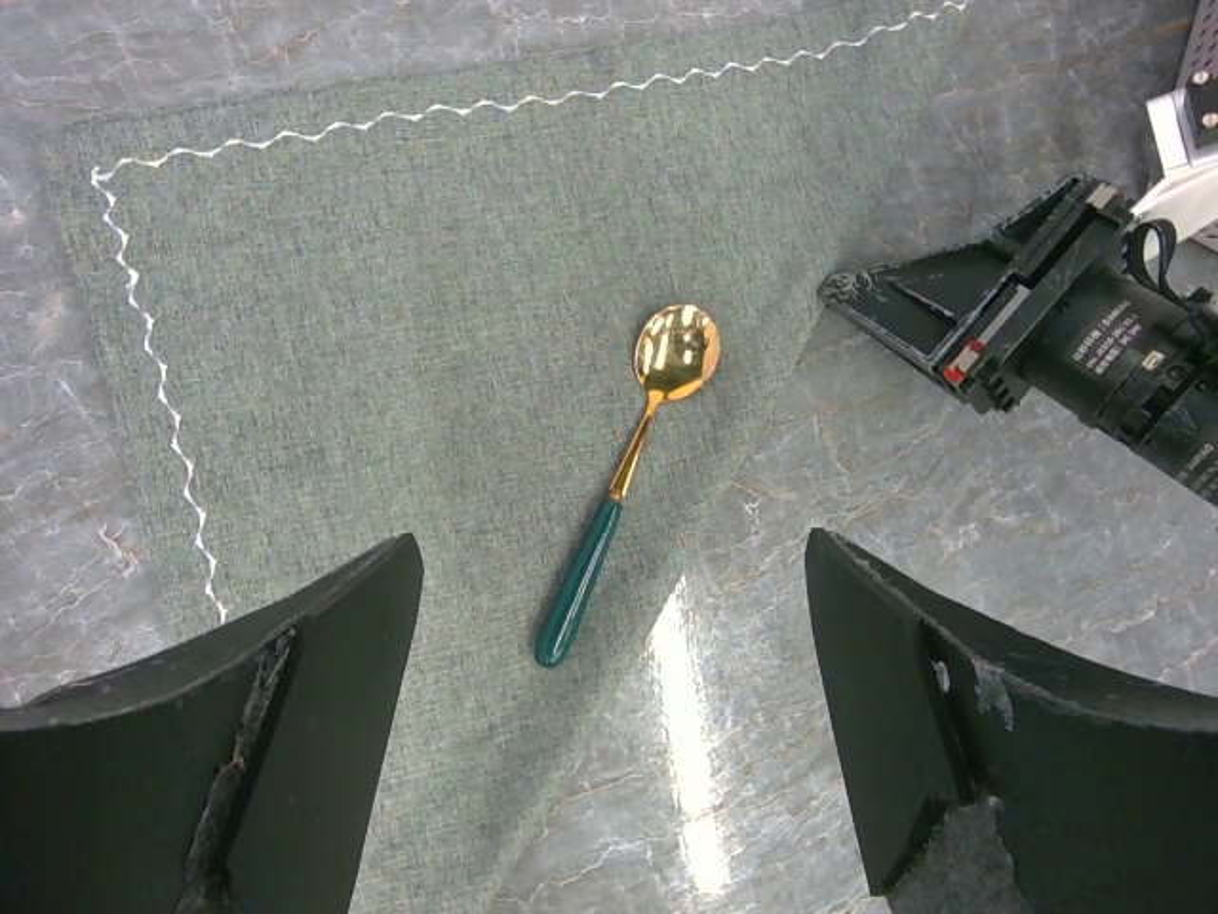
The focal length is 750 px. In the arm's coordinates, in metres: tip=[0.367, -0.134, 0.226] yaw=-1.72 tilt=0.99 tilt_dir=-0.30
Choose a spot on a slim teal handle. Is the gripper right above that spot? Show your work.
Slim teal handle: pixel (573, 598)
Spot straight below the gripper: (517, 539)
Gap right in the picture ≈ 0.026 m
Gap up in the picture ≈ -0.029 m
Picture right, in the arm's axes = (cos(yaw), sin(yaw)) = (cos(-1.72), sin(-1.72)) = (-0.149, -0.989)
Picture up, in the arm's axes = (-sin(yaw), cos(yaw)) = (0.989, -0.149)
Move = gap right × picture right + gap up × picture up = 0.026 × (-0.149, -0.989) + (-0.029) × (0.989, -0.149) = (-0.033, -0.021) m
Goal = tip + move = (0.367, -0.134) + (-0.033, -0.021) = (0.334, -0.155) m
Length of the move = √((-0.033)² + (-0.021)²) = 0.039 m
Lined up (within 0.02 m)? 0.039 ≥ 0.02, so no
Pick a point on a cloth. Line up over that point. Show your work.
Cloth: pixel (370, 296)
Spot straight below the gripper: (517, 539)
Gap right in the picture ≈ -0.070 m
Gap up in the picture ≈ 0.112 m
Picture right, in the arm's axes = (cos(yaw), sin(yaw)) = (cos(-1.72), sin(-1.72)) = (-0.149, -0.989)
Picture up, in the arm's axes = (-sin(yaw), cos(yaw)) = (0.989, -0.149)
Move = gap right × picture right + gap up × picture up = -0.070 × (-0.149, -0.989) + 0.112 × (0.989, -0.149) = (0.121, 0.053) m
Goal = tip + move = (0.367, -0.134) + (0.121, 0.053) = (0.488, -0.081) m
Length of the move = √(0.121² + 0.053²) = 0.132 m
Already lined up (within 0.02 m)? 0.132 ≥ 0.02, so no
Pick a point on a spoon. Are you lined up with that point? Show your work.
Spoon: pixel (678, 341)
Spot straight below the gripper: (517, 539)
Gap right in the picture ≈ 0.077 m
Gap up in the picture ≈ 0.096 m
Picture right, in the arm's axes = (cos(yaw), sin(yaw)) = (cos(-1.72), sin(-1.72)) = (-0.149, -0.989)
Picture up, in the arm's axes = (-sin(yaw), cos(yaw)) = (0.989, -0.149)
Move = gap right × picture right + gap up × picture up = 0.077 × (-0.149, -0.989) + 0.096 × (0.989, -0.149) = (0.083, -0.090) m
Goal = tip + move = (0.367, -0.134) + (0.083, -0.090) = (0.450, -0.224) m
Length of the move = √(0.083² + (-0.090)²) = 0.122 m
Lined up (within 0.02 m)? 0.122 ≥ 0.02, so no
